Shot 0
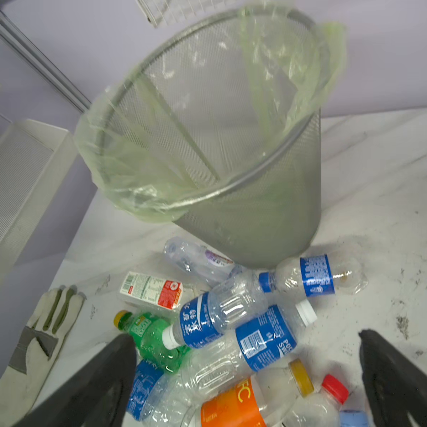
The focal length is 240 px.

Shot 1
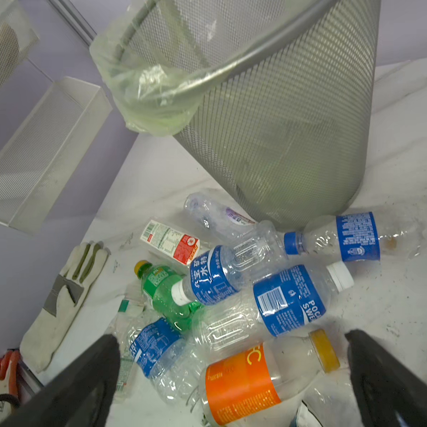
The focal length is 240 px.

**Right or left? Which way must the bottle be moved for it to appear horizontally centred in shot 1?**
left

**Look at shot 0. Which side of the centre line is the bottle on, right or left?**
left

